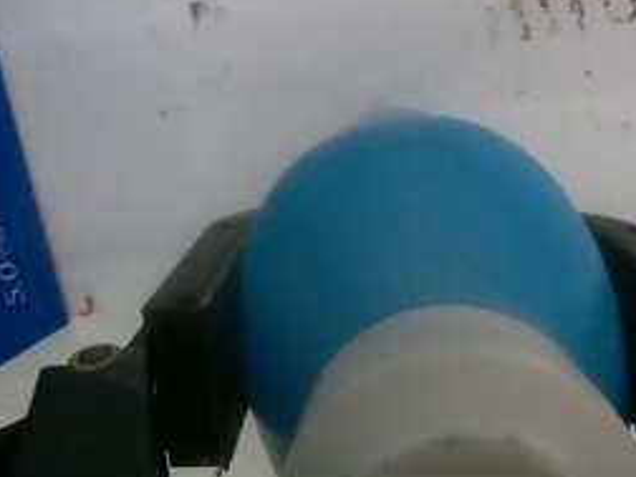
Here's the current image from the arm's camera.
Depth to pixel (1, 392), please. (Unit: centimetres) Number only.

26.7

Farther one, pixel (442, 76) or pixel (182, 372)?

pixel (442, 76)

Say how far pixel (442, 76) is from pixel (182, 372). (Unit: centimetres) Number only.

17.5

From where this photo was taken, how far away is pixel (334, 94) (centimetres)? Number only.

22.1

what is distance of pixel (498, 109) to the camera
(Unit: centimetres) Number only.

21.4

